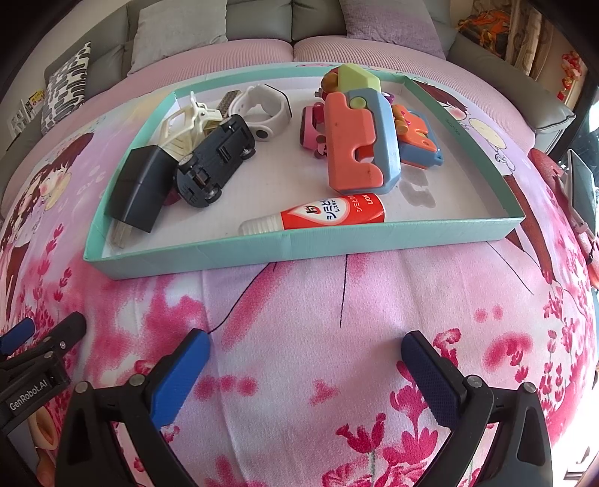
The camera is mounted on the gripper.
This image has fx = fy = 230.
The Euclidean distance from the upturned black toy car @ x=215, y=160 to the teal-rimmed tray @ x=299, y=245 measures 3.3 in.
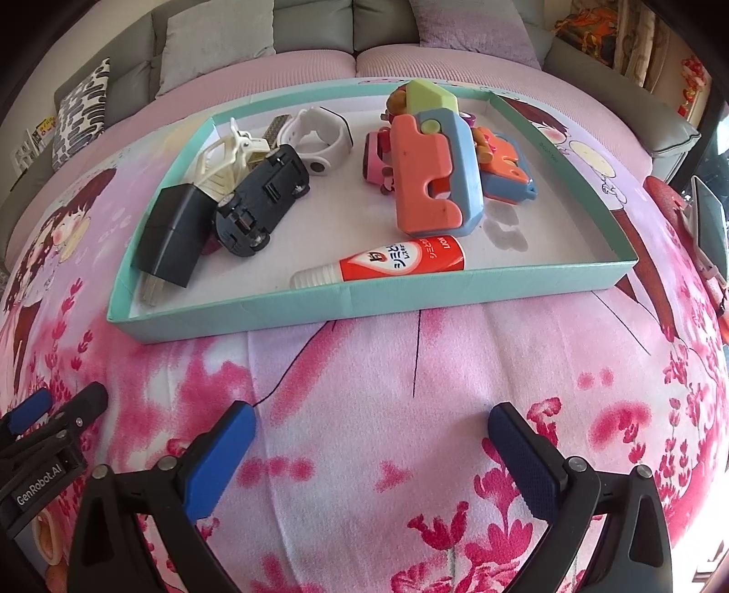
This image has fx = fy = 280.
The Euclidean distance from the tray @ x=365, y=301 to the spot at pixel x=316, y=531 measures 3.6 in.
